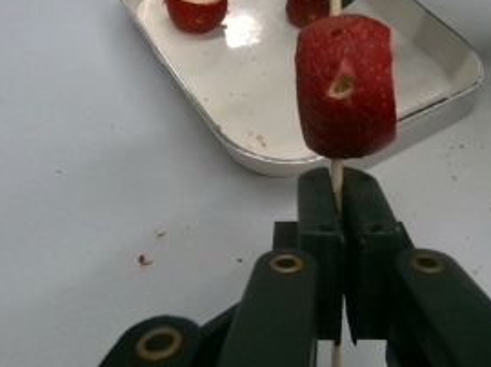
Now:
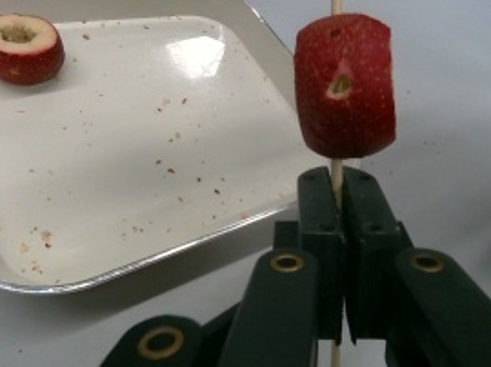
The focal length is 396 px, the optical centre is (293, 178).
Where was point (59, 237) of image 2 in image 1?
[269, 139]
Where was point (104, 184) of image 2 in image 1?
[286, 101]
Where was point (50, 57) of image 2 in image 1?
[223, 6]
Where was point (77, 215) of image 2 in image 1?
[275, 123]
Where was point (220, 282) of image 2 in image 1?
[393, 167]
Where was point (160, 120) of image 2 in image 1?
hidden
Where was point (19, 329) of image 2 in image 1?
[265, 201]
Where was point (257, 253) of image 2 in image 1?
[413, 146]
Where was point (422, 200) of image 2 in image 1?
out of view
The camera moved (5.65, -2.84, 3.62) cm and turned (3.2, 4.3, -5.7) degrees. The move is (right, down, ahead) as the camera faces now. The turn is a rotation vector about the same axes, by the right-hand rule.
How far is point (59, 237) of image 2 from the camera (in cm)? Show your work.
Match in image 1: (269, 139)
Lens distortion: small
Without the rotation = (269, 139) rotated by (-3.2, -4.3, 5.7) degrees = (242, 157)
Parallax in x = 242 - 59 = 183 px
Pixels from centre = 242 - 293 = -51 px
Depth = (focal length * move right - pixels from centre * move ahead) / parallax = (396 * 5.65 - (-51) * 3.62) / 183 = (2237.4 - (-184.62)) / 183 = 2422.02 / 183 = 13.2 cm
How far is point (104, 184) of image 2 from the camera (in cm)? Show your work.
Match in image 1: (286, 101)
Lens distortion: small
Without the rotation = (286, 101) rotated by (-3.2, -4.3, 5.7) degrees = (263, 122)
Parallax in x = 263 - 104 = 159 px
Pixels from centre = 263 - 293 = -30 px
Depth = (focal length * move right - pixels from centre * move ahead) / parallax = (396 * 5.65 - (-30) * 3.62) / 159 = (2237.4 - (-108.6)) / 159 = 2346 / 159 = 14.8 cm
